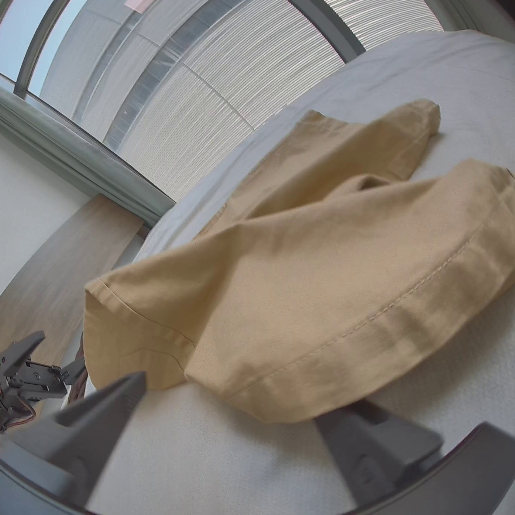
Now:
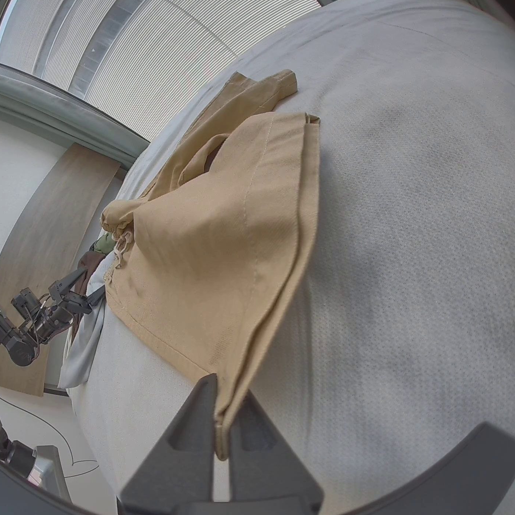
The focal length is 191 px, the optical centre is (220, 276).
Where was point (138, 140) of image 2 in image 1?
[164, 198]
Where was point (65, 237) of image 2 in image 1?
[75, 291]
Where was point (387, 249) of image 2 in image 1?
out of view
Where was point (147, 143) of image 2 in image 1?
[174, 202]
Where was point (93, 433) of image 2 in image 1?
out of view
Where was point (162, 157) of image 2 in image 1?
[199, 215]
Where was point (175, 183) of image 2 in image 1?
[268, 253]
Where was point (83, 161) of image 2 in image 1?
[106, 214]
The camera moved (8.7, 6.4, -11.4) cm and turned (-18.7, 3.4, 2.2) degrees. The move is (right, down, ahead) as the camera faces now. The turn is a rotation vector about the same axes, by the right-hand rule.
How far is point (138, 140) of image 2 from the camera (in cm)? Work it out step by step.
Match in image 1: (164, 198)
Lens distortion: too large to triangulate
Estimated depth ≈ 104.6 cm
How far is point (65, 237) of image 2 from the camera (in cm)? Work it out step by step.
Match in image 1: (75, 291)
Lens distortion: too large to triangulate
Estimated depth ≈ 87.5 cm
